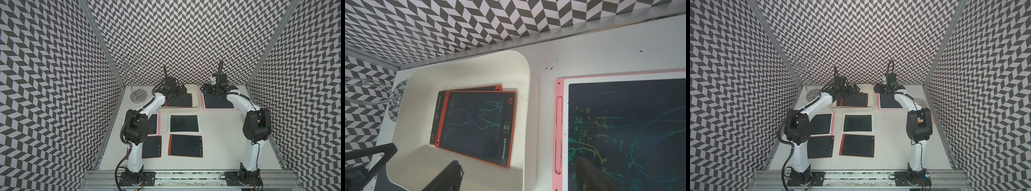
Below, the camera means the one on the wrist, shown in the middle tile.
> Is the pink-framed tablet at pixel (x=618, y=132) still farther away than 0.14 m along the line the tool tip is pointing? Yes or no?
no
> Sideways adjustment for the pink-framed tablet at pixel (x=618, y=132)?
16.8 cm right
